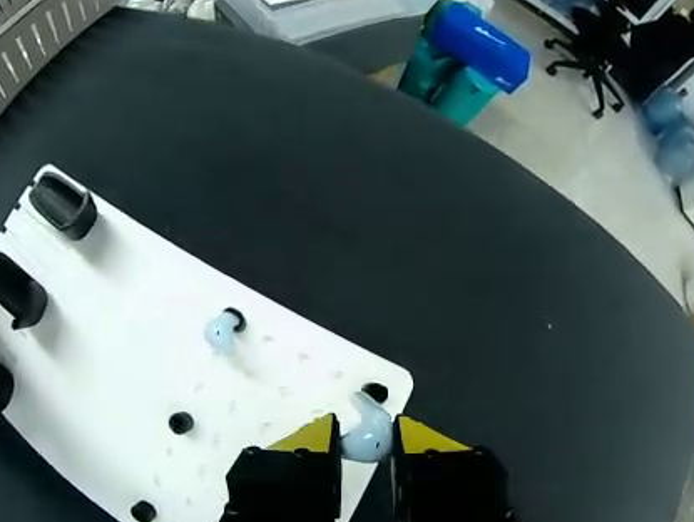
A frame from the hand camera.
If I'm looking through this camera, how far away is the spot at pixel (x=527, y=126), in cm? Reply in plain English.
The camera is separated from the spot at pixel (x=527, y=126) by 140.8 cm.
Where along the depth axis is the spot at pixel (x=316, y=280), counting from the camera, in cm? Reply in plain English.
Looking through the camera, the spot at pixel (x=316, y=280) is about 19.9 cm away.
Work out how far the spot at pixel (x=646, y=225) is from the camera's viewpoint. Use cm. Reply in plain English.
In this image, the depth of the spot at pixel (x=646, y=225) is roughly 139.5 cm.
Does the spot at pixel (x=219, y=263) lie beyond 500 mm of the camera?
No.
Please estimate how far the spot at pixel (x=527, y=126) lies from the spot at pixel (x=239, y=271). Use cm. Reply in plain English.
Between the spot at pixel (x=527, y=126) and the spot at pixel (x=239, y=271), the distance is 164.0 cm.
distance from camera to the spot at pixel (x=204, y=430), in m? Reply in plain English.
The estimated depth of the spot at pixel (x=204, y=430) from the camera is 0.154 m.
